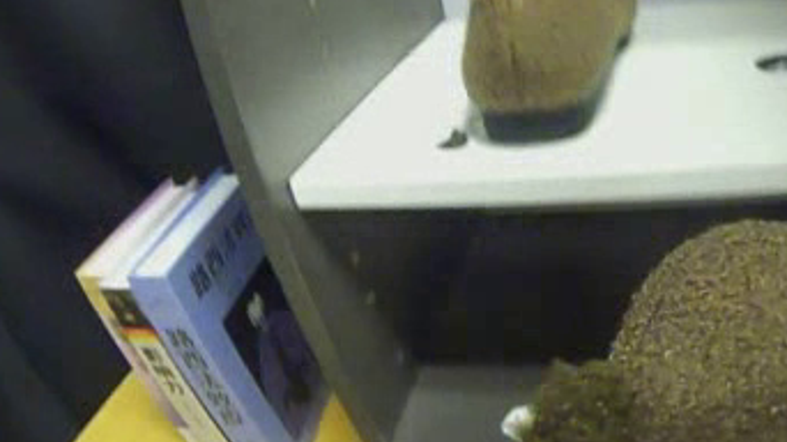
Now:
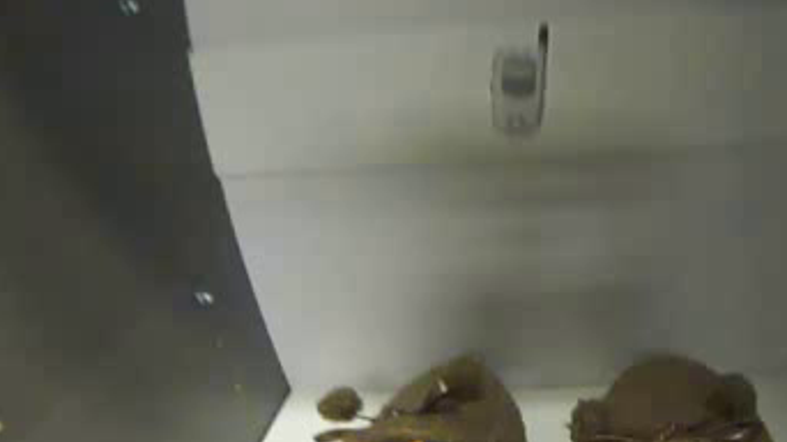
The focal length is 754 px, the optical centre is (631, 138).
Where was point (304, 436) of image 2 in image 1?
[462, 31]
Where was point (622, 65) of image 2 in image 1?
out of view
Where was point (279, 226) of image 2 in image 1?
out of view
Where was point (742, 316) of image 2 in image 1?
out of view
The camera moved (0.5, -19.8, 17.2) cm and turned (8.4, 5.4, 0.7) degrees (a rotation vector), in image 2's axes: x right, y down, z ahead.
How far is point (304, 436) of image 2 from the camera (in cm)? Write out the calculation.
Same point in image 1: (462, 31)
Lens distortion: too large to triangulate
Estimated depth ~ 36.0 cm
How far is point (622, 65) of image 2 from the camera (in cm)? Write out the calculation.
Same point in image 1: out of view, so can't triangulate
Estimated depth ~ 34.0 cm
